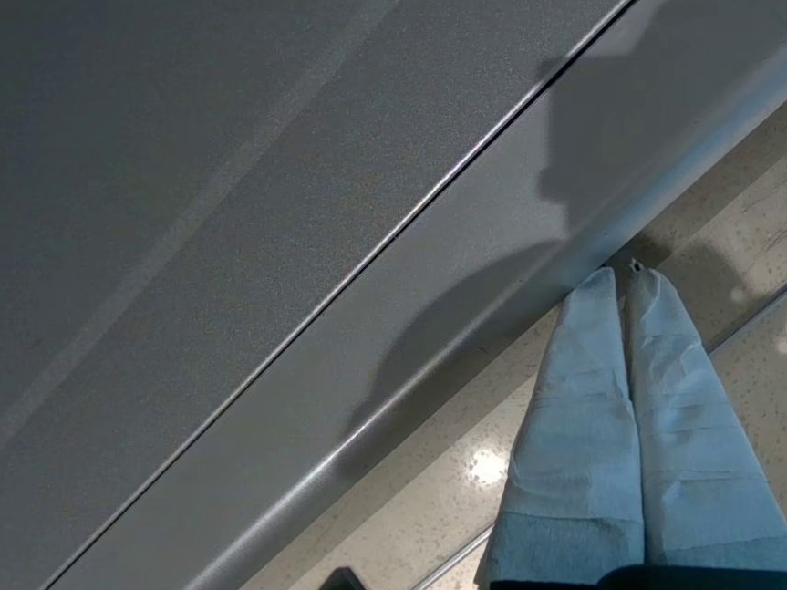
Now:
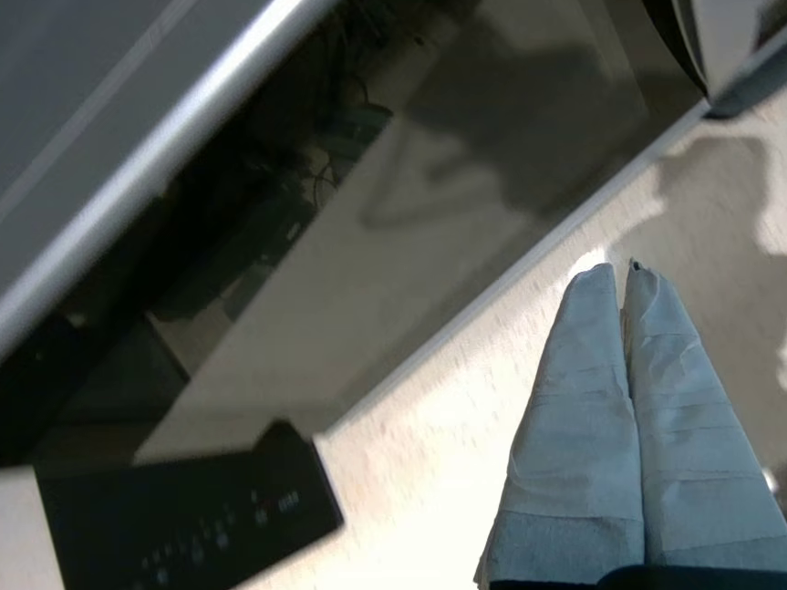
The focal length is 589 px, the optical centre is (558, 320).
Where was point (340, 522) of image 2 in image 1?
out of view
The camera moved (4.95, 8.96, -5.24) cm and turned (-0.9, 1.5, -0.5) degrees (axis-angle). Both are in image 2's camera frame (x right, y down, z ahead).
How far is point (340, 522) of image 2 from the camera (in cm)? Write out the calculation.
Match in image 1: out of view, so can't triangulate
Depth by eye ≈ 46.7 cm
